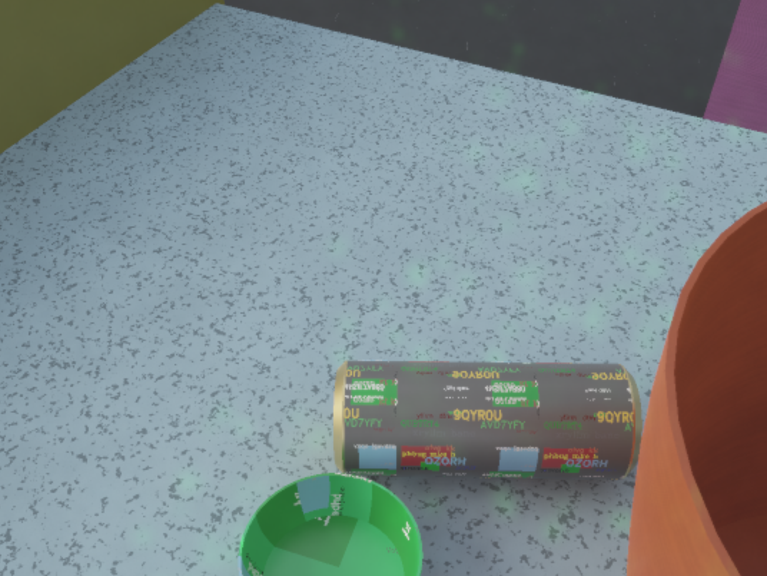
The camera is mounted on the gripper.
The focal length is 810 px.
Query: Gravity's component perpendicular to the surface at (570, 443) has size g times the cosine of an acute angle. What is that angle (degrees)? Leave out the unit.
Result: 59
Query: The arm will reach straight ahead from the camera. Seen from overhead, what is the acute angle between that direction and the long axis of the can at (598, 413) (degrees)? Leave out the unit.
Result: 89
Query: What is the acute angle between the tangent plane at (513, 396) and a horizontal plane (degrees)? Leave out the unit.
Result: 15
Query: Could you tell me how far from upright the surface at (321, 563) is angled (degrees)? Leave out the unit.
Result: 90
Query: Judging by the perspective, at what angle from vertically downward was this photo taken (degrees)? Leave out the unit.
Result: 46
